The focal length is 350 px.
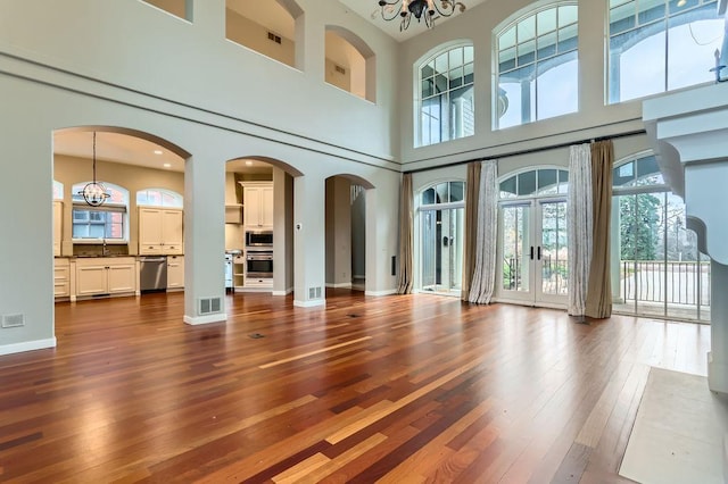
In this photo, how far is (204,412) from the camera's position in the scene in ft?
8.07

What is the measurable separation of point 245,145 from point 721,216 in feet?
19.1

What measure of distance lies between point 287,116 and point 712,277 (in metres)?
6.04

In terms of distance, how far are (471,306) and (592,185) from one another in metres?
2.99

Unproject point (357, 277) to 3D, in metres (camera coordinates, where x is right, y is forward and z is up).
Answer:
(-0.20, 11.06, -1.13)

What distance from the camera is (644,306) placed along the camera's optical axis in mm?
5883

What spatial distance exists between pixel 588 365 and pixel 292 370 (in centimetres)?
288

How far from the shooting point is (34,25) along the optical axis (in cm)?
392

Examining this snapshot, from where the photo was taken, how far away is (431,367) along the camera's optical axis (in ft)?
11.1

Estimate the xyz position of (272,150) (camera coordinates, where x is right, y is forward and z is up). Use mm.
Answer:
(-1608, 6156, 1608)

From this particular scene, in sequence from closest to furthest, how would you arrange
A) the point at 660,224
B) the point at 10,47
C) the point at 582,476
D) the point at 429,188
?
1. the point at 582,476
2. the point at 10,47
3. the point at 660,224
4. the point at 429,188

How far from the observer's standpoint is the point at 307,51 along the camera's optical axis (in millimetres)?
6691

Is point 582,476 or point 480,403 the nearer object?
point 582,476

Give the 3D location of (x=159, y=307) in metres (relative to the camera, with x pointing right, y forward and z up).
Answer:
(-3.91, 6.71, -1.25)

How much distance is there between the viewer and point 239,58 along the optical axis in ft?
18.8

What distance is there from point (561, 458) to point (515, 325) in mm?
3438

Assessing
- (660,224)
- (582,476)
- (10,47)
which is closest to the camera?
(582,476)

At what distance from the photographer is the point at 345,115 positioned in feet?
24.6

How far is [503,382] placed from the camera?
3.01 m

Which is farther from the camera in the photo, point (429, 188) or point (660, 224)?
point (429, 188)

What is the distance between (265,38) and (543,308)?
835 centimetres

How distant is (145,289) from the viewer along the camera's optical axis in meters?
8.70

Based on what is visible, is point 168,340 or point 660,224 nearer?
point 168,340
